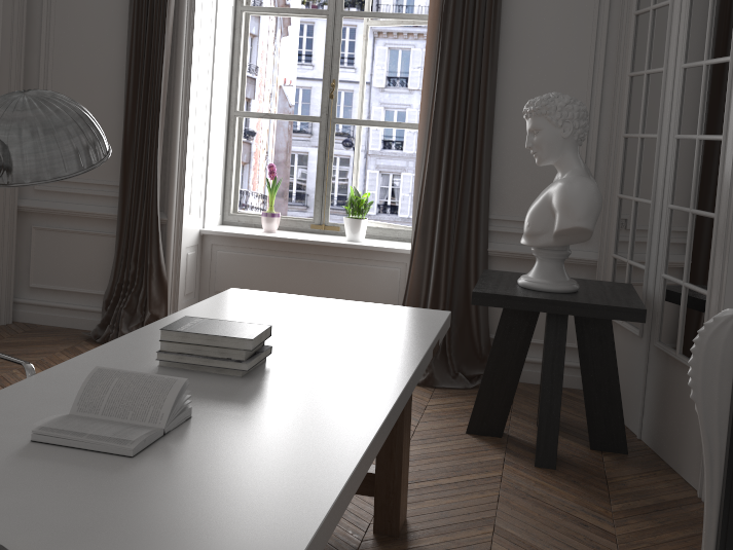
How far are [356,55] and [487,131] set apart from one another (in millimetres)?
4016

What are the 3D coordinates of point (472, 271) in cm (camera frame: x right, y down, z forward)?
(62, -2, 536)

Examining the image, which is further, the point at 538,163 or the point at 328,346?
the point at 538,163

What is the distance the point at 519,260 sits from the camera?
5.43 m

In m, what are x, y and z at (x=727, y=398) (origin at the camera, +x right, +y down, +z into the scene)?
(1.12, 0.38, 2.86)

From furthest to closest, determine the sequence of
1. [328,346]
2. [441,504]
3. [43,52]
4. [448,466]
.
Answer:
[43,52] → [448,466] → [441,504] → [328,346]

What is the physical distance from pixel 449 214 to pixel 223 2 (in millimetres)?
2209

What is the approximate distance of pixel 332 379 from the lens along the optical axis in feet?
8.12

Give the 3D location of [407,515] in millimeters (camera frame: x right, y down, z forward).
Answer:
(155, 896, 3495)

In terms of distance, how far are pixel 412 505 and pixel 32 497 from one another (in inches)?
85.7

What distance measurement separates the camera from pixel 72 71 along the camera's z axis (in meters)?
5.83

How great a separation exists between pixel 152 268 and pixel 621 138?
2.94 m

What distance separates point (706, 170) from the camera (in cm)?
394

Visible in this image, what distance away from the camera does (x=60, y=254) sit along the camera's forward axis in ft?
19.7

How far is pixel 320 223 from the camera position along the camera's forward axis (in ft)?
20.8

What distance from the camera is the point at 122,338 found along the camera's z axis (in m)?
2.76

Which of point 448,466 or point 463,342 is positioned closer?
point 448,466

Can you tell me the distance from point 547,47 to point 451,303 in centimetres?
160

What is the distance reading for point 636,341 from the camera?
4.67 metres

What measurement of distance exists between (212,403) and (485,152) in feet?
11.2

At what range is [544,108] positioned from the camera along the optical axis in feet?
13.5

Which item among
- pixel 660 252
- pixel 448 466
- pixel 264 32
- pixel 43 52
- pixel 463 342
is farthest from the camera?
pixel 264 32

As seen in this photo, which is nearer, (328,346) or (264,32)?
(328,346)
